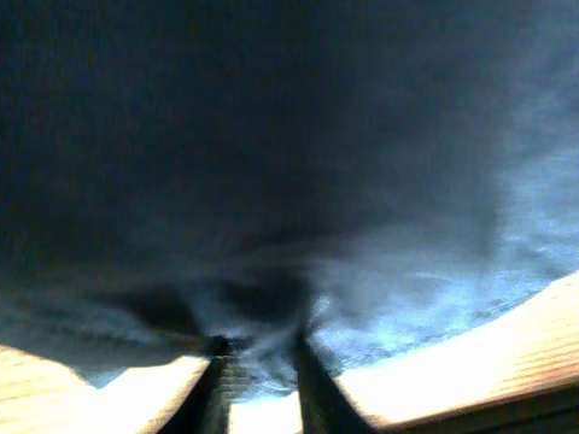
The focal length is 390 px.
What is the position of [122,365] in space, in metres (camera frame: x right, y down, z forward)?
(-0.044, 0.039, 0.100)

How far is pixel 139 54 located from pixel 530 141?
0.081 meters

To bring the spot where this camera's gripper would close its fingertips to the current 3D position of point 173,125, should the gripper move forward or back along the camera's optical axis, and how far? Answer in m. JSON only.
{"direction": "back", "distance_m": 0.025}

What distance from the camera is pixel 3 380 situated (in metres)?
0.094

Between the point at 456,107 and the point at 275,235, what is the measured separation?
0.045 meters

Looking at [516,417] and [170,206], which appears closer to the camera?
[170,206]

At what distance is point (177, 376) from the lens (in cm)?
10.6

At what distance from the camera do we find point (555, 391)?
0.162 meters

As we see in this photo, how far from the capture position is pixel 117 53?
0.199ft

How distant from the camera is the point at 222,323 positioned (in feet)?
0.322

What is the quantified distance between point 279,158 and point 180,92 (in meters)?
0.023

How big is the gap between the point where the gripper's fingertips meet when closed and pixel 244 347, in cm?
1.1

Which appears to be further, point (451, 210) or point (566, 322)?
point (566, 322)

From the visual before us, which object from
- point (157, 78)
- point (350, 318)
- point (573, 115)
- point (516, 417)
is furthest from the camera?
point (516, 417)

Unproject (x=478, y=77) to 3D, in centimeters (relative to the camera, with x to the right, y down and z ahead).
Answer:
(3.5, -2.6, 7.6)

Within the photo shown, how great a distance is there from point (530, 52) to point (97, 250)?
9.4 centimetres

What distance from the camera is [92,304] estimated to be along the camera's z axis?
8.8 cm

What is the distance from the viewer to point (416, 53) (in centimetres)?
7.0

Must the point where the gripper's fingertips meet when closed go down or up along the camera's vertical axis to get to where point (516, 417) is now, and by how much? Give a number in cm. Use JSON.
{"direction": "down", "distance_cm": 4.6}

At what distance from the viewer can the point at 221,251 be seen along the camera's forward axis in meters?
0.088

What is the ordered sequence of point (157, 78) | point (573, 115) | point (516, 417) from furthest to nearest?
point (516, 417)
point (573, 115)
point (157, 78)

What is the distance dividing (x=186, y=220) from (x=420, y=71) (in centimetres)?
5.4

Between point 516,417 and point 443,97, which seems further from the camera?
point 516,417

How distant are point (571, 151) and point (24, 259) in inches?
4.79

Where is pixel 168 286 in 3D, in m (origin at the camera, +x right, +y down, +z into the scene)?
(-0.028, 0.016, 0.089)

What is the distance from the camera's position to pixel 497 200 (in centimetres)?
9.5

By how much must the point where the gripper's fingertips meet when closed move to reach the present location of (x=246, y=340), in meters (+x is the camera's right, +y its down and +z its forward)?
(-0.004, -0.001, 0.008)
